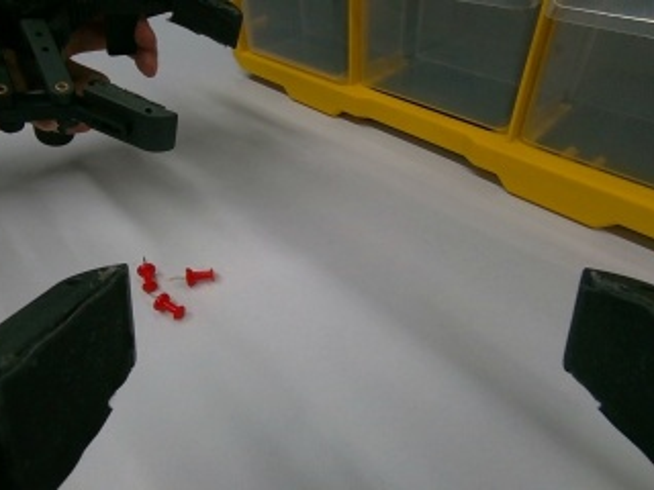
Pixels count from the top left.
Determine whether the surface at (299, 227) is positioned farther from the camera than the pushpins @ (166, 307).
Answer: Yes.
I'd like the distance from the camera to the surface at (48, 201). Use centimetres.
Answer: Around 27.6 cm.
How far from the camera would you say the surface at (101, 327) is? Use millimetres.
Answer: Around 75 mm.
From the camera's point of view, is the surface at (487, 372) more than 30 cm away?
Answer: No.
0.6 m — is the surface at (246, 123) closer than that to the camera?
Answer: Yes.
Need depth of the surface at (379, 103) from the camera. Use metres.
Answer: Around 0.300 m.
